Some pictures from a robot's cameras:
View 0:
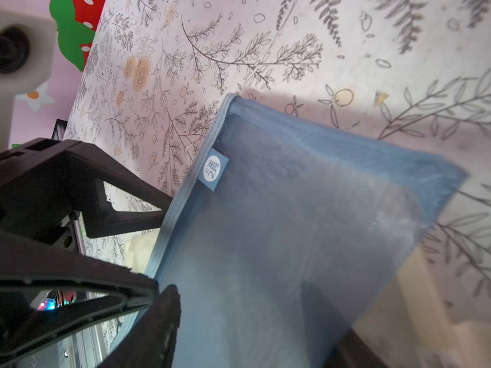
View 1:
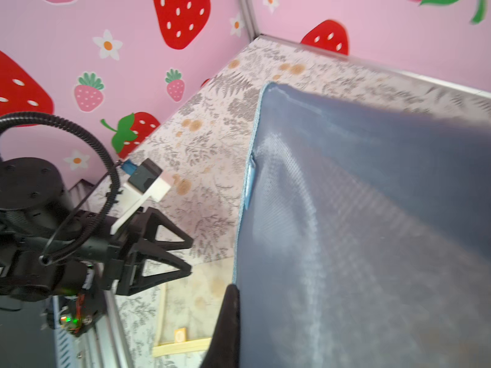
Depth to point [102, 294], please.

~41.1 centimetres

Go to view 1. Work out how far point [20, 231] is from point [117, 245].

~9.1 centimetres

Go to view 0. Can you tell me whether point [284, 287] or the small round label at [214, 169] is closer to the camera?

point [284, 287]

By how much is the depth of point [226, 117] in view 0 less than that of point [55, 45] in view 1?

30.3 centimetres

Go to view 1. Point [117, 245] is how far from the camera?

~24.3 centimetres

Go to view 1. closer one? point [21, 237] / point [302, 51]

point [21, 237]

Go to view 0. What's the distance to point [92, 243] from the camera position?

~27.5 centimetres

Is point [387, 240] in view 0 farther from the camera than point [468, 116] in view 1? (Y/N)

N

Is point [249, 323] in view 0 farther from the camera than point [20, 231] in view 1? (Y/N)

N

